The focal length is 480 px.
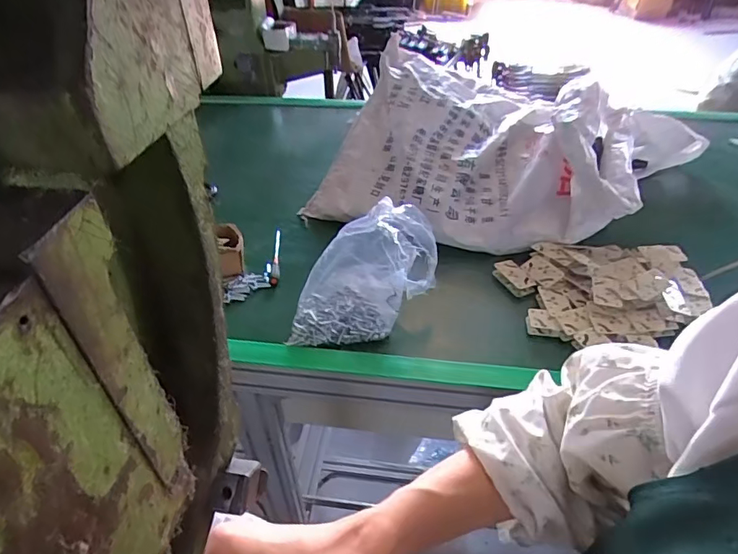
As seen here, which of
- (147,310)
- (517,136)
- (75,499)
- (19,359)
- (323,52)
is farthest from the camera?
(323,52)

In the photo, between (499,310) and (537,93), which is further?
(537,93)

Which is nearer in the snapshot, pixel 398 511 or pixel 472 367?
pixel 398 511

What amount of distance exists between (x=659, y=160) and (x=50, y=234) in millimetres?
1316

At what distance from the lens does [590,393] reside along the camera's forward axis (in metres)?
0.32

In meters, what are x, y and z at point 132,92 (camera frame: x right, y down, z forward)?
(-0.065, -0.051, 0.131)

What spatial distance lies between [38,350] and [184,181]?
0.276 ft

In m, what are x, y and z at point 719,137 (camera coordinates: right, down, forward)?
(0.936, -0.372, 1.268)

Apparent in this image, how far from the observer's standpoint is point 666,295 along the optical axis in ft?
2.52

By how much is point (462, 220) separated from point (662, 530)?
74.8 centimetres

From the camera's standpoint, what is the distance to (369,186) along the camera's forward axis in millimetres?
1028

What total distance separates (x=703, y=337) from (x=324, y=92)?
236.3 cm

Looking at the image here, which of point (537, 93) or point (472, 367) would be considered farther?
point (537, 93)

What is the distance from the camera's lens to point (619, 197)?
2.848 feet

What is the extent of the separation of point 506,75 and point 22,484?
2.36 meters

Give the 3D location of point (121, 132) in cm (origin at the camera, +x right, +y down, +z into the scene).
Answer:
(-6.6, -3.9, 12.7)

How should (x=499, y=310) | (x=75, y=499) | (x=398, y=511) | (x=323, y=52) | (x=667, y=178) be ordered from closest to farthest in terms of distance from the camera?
(x=75, y=499)
(x=398, y=511)
(x=499, y=310)
(x=667, y=178)
(x=323, y=52)

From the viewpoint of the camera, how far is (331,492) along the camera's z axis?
51.62 inches

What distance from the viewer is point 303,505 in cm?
122.3

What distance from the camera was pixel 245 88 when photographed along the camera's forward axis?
7.023ft

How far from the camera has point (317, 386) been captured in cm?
76.1

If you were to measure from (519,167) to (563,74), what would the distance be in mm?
1587

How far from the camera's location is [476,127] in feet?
3.43
